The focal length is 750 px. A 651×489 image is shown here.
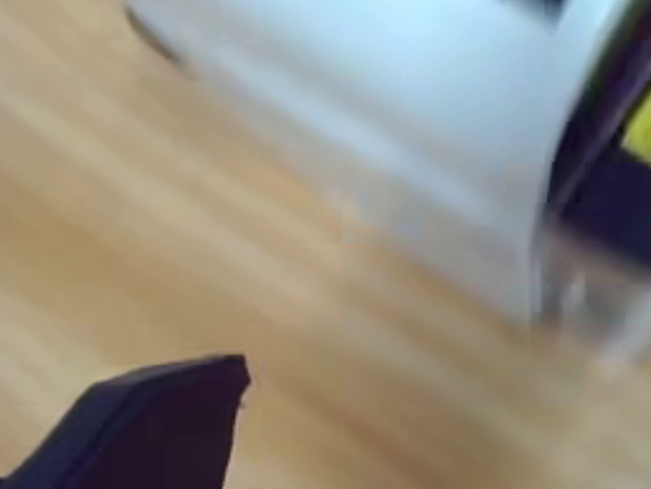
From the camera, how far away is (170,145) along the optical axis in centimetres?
44.2

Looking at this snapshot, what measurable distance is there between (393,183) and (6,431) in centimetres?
25.9

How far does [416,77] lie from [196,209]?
0.241 meters

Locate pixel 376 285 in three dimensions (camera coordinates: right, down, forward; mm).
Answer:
(25, 20, 393)

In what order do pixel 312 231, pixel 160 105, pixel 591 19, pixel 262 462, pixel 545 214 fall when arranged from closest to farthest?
pixel 591 19
pixel 545 214
pixel 262 462
pixel 312 231
pixel 160 105

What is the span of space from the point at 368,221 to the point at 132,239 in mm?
124

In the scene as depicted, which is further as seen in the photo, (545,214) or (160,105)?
(160,105)

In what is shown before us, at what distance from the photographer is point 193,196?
0.431 m

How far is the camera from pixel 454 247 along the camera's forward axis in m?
0.299

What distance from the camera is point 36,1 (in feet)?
1.593

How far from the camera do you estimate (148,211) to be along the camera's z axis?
1.426ft

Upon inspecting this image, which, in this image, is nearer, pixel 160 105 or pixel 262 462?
pixel 262 462

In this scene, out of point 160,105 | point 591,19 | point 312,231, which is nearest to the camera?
point 591,19

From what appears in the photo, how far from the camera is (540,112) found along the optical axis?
185 mm

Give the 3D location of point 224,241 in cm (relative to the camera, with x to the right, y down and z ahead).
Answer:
(-5.0, 0.0, 42.0)

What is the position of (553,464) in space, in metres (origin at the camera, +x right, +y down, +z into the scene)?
(0.107, 0.105, 0.344)

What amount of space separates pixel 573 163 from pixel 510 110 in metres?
0.035

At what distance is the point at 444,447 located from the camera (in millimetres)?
360

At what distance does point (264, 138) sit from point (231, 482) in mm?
171

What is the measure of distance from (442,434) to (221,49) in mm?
192

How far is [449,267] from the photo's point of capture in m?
0.353

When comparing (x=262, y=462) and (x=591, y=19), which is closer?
(x=591, y=19)

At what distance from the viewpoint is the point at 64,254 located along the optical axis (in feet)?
1.441
